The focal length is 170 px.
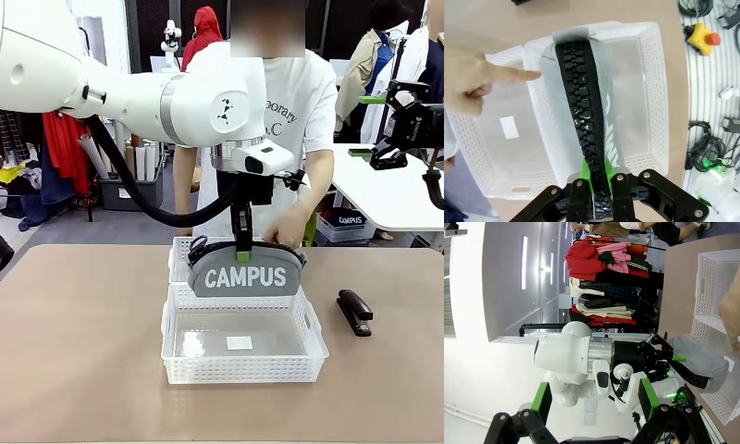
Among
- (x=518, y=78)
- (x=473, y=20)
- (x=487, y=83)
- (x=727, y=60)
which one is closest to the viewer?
(x=487, y=83)

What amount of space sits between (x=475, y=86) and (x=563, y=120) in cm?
10.8

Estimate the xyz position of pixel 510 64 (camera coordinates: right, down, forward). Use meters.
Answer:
(-0.168, -0.098, 0.303)

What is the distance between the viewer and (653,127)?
331mm

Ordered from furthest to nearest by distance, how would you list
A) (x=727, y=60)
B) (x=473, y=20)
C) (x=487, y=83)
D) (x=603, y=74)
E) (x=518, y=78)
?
(x=727, y=60), (x=473, y=20), (x=518, y=78), (x=487, y=83), (x=603, y=74)

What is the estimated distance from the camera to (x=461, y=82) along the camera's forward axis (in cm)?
13.7

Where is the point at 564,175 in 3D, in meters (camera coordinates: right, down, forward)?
(-0.057, 0.124, 0.319)

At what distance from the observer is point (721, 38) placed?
16.32 inches

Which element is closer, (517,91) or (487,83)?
(487,83)

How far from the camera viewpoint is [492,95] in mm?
321

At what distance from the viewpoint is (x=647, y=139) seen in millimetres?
362

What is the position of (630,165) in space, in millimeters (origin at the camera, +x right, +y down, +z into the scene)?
(82, 114, 350)

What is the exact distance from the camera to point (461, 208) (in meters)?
1.630

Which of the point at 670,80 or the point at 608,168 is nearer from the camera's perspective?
the point at 608,168

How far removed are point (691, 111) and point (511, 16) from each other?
1.872 ft

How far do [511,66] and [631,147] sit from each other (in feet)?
1.014

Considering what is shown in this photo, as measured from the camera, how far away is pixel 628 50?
307 millimetres

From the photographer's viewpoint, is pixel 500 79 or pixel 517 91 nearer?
pixel 500 79

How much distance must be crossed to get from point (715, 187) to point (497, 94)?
74.6 cm

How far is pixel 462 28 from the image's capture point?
0.271m

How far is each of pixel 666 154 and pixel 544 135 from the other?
22.6 cm

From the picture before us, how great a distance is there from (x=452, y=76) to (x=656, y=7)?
0.366 metres

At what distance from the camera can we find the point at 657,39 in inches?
9.36
